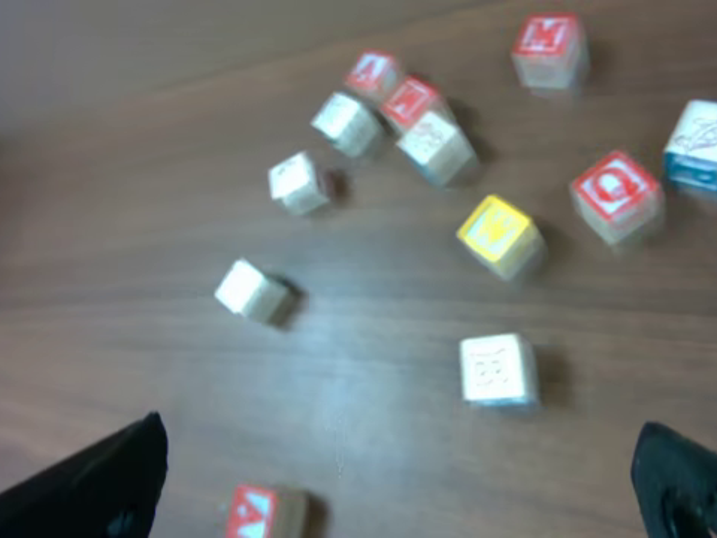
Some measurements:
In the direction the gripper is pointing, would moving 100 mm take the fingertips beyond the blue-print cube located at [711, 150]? No.
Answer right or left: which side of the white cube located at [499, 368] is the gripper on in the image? Left.
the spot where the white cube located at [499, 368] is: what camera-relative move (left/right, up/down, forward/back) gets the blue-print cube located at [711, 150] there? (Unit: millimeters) 98 mm to the left, 103 mm down, 7 mm forward.
